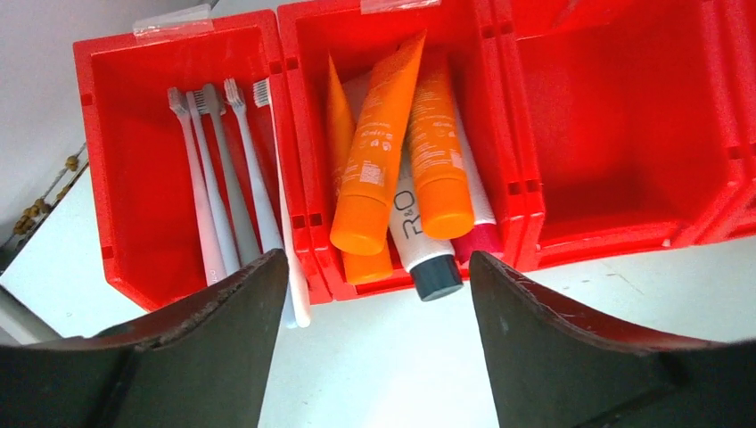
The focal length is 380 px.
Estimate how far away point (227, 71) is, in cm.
26.5
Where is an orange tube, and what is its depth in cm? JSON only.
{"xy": [371, 171], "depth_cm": 20.2}
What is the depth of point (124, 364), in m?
0.06
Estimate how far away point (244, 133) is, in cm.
27.4
